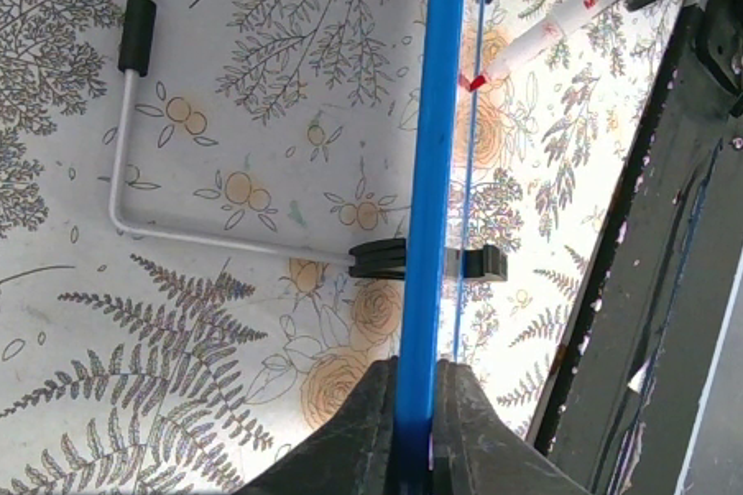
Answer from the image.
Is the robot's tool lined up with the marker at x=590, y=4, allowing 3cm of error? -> no
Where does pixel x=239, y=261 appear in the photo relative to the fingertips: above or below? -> above
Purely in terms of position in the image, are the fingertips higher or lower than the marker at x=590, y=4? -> lower
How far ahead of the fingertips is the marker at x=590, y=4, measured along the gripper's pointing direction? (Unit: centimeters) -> 13.1cm
